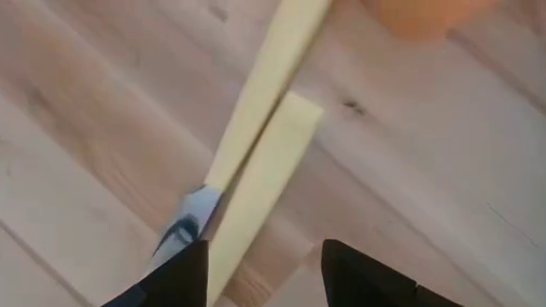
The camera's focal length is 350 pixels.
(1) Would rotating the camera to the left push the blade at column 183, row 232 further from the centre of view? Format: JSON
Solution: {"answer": "no"}
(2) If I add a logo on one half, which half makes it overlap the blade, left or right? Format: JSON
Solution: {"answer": "left"}
